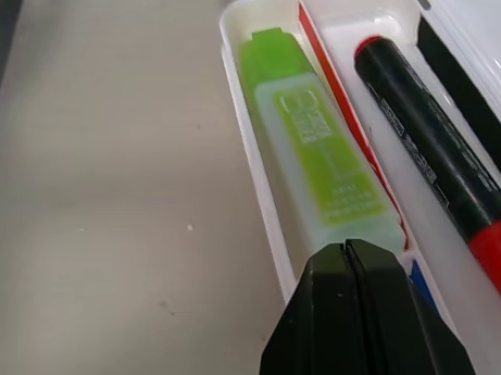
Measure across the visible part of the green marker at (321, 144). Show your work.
True size: about 2.6 cm
Edge pixels: (276, 163), (349, 134)
Size in pixels = sqrt((349 - 276)^2 + (163 - 134)^2) = 79 px
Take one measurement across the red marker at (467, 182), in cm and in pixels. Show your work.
True size: about 1.8 cm
Edge pixels: (440, 201), (485, 170)
Size in pixels = sqrt((485 - 440)^2 + (201 - 170)^2) = 55 px
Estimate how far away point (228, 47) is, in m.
0.181
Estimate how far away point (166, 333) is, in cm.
12.8
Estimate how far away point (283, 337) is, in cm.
6.9
